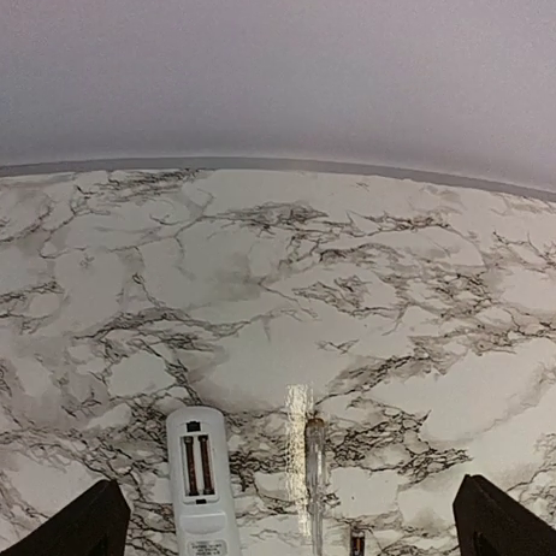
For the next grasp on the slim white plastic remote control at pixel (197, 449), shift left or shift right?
left
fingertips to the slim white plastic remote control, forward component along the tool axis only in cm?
14.6cm
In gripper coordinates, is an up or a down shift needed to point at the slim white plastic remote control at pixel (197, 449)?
down
